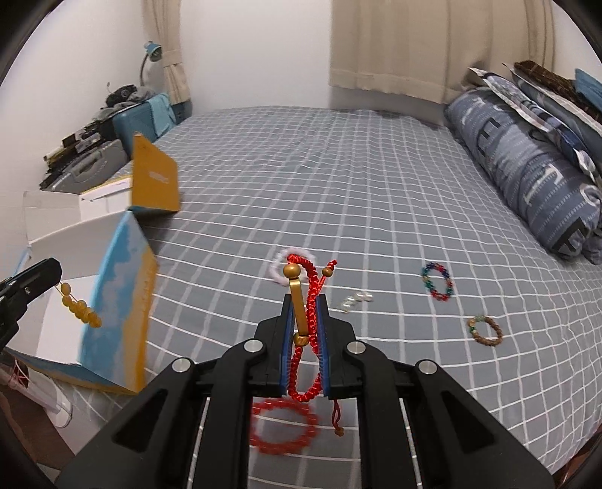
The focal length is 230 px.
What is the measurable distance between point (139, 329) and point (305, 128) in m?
0.91

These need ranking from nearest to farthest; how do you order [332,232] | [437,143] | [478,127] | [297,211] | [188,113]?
[332,232] → [297,211] → [478,127] → [437,143] → [188,113]

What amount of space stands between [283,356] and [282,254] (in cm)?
29.2

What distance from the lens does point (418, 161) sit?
698mm

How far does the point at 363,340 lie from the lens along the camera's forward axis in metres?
0.26

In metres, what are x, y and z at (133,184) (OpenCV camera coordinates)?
(-0.260, -0.089, 0.265)

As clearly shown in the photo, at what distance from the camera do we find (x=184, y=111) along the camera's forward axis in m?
1.11

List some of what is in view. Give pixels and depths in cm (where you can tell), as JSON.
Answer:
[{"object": "red bead bracelet", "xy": [284, 427]}, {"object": "gold bar", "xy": [301, 312], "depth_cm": 10.6}, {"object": "multicolour bracelet", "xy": [437, 281]}, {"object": "box", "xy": [57, 324]}, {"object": "grey checked bedsheet", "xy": [376, 207], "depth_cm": 48.5}, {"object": "brown bracelet", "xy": [485, 331]}]

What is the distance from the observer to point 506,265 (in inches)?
12.85

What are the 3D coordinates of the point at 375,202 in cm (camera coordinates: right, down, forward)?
(15.3, -9.6, 50.1)

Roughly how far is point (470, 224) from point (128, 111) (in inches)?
55.11

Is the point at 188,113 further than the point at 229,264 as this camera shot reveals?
Yes

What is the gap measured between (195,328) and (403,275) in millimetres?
309

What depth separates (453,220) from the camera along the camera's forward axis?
1.479 feet

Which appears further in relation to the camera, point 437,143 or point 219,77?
point 219,77

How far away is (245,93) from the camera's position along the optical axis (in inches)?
40.47

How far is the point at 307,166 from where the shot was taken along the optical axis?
641mm

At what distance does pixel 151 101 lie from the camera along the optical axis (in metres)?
0.84
